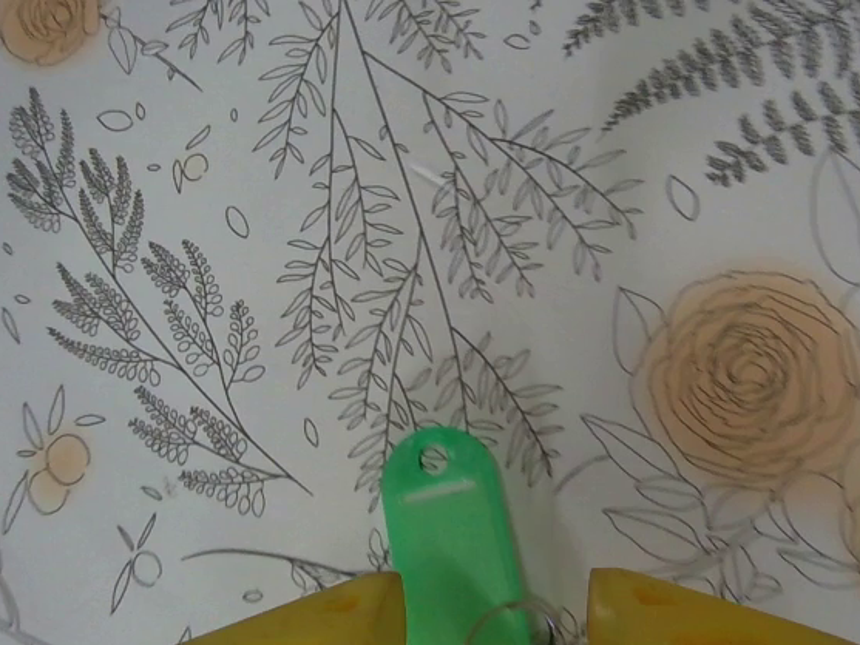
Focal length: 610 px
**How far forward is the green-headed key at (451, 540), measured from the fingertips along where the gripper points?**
about 1.4 cm

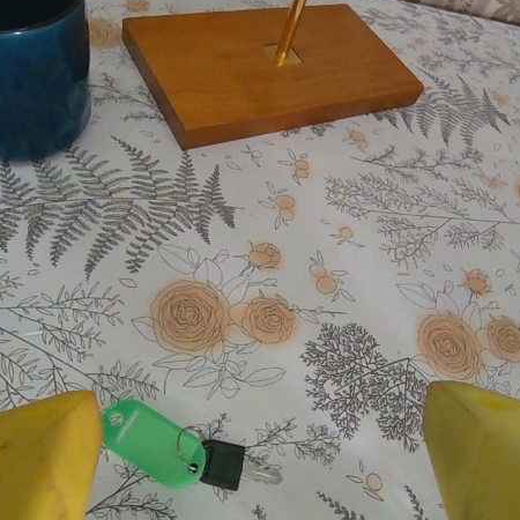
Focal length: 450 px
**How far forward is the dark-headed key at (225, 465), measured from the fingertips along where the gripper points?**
about 6.2 cm

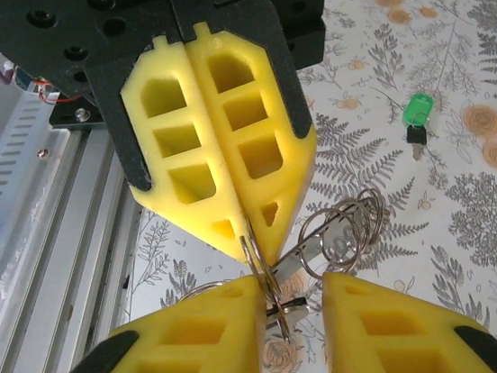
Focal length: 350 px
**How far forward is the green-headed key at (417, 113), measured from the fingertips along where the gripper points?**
about 25.4 cm

